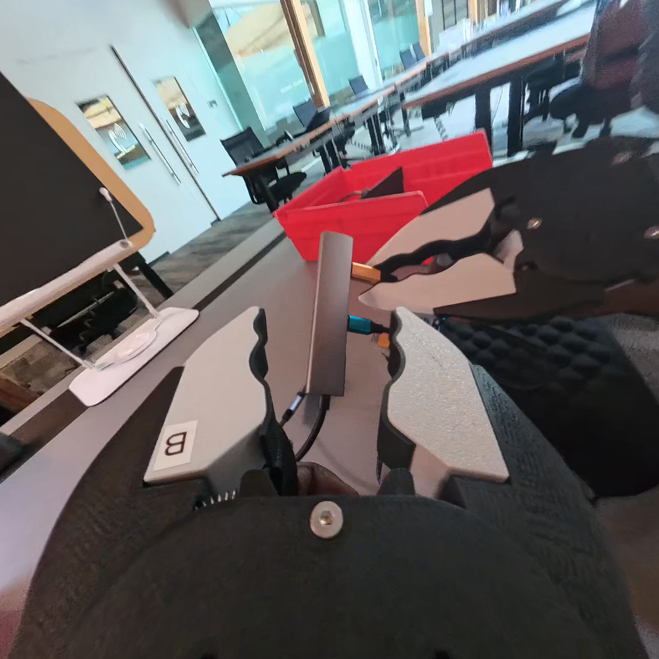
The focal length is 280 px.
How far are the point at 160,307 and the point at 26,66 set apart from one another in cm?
478.6

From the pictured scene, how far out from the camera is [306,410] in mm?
273

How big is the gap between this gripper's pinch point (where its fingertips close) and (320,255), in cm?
4.7

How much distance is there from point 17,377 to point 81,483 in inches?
161.00

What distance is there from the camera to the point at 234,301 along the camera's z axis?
525 mm

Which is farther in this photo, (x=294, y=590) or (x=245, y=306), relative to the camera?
(x=245, y=306)

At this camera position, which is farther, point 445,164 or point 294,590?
point 445,164

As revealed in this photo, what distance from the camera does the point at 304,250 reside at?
1.709ft

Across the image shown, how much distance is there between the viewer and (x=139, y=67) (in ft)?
12.608

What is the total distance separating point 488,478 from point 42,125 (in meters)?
0.657

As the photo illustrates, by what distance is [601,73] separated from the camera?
1.338m

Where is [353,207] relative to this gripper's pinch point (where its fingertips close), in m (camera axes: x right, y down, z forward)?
(0.034, -0.161, 0.219)

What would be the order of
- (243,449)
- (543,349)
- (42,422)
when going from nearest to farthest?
(243,449)
(543,349)
(42,422)

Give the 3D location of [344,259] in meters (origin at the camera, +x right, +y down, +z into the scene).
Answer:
(0.010, -0.045, 0.179)

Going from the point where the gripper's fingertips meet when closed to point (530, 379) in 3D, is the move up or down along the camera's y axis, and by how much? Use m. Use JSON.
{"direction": "down", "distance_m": 0.040}

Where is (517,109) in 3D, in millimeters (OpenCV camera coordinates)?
(1328, -1550, 1950)

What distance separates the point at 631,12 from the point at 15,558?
2398 mm

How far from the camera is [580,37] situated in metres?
1.065

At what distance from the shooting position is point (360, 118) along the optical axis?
3060mm

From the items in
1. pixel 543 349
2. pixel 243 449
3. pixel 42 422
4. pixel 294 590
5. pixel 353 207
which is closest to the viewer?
pixel 294 590

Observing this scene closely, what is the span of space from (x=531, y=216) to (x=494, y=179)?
0.033 m

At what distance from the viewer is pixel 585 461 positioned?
0.510 ft

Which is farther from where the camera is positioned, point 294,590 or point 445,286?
point 445,286

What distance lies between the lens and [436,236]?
168mm

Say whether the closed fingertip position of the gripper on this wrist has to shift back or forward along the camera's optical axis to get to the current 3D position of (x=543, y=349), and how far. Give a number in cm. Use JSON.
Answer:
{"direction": "forward", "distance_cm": 5.4}

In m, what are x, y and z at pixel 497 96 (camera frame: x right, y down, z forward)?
(2.098, -2.898, 3.446)
